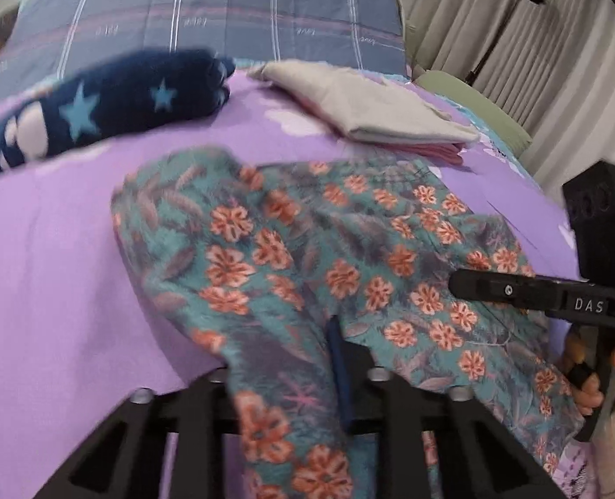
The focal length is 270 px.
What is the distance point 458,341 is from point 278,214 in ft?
0.39

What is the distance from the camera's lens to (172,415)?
6.0 centimetres

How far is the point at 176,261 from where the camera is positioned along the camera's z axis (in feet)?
0.33

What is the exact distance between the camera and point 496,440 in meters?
0.04

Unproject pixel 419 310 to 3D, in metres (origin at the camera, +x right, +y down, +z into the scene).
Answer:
(0.061, 0.033, 0.134)

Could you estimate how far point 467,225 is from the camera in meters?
0.18

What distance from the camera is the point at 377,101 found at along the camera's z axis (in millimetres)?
250

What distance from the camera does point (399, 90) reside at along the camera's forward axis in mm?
329

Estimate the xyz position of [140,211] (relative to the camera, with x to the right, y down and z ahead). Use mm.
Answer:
(-79, -18, 109)

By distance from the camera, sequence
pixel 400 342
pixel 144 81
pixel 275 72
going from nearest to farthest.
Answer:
pixel 400 342 → pixel 144 81 → pixel 275 72

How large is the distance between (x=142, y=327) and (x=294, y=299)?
6.9 cm

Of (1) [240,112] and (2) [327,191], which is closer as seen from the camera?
(2) [327,191]

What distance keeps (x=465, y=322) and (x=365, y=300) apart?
0.217 ft

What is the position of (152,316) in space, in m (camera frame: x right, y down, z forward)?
(-0.069, 0.030, 0.103)

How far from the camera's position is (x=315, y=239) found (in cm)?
13.5

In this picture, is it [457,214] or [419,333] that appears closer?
[419,333]

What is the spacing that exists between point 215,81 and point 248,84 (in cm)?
16.0

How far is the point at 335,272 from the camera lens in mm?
130

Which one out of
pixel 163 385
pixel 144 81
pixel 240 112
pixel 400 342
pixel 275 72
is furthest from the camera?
pixel 275 72

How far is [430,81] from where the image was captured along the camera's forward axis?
878mm

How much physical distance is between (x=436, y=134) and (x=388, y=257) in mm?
195

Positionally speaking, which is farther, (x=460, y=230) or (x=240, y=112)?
(x=240, y=112)

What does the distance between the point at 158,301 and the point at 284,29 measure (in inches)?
35.03
